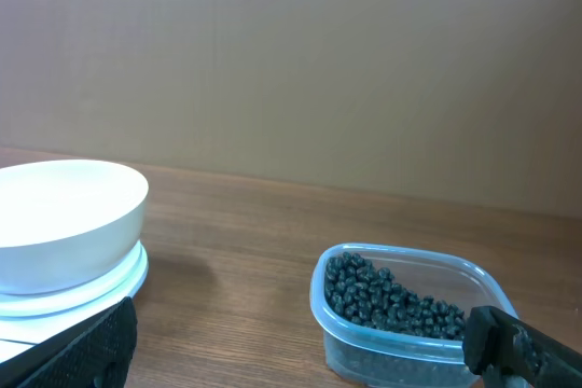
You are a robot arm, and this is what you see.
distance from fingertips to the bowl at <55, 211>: 386 millimeters
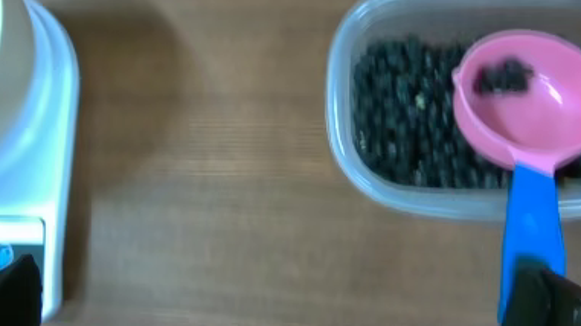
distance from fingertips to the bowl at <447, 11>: 214 millimeters
